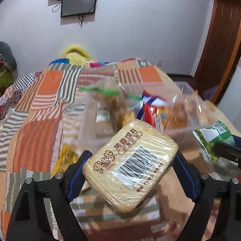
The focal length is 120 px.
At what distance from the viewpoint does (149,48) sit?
1445 millimetres

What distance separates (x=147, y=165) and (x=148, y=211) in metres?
0.12

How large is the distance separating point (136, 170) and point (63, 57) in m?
0.83

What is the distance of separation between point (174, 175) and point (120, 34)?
157.6 cm

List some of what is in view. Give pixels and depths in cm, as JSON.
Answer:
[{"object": "yellow packet", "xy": [65, 159], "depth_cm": 18.2}, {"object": "wrapped bread pack", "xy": [130, 165], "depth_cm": 8.5}, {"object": "patchwork cloth", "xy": [36, 130], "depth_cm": 28.2}]

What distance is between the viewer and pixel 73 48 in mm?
1167

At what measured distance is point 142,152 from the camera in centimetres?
9.1

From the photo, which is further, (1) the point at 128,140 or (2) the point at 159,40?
(2) the point at 159,40

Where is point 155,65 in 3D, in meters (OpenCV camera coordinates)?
(0.538, -0.870, 1.673)

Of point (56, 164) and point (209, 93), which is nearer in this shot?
point (56, 164)

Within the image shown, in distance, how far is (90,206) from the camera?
151 mm

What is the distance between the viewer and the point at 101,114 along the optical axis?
218 mm

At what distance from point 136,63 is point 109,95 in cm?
57.8

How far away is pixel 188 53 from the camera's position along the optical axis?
159.1cm

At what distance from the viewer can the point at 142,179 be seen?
0.08m

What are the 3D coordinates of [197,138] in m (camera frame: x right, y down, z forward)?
(0.108, 0.025, 0.140)

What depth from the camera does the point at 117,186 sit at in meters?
0.08
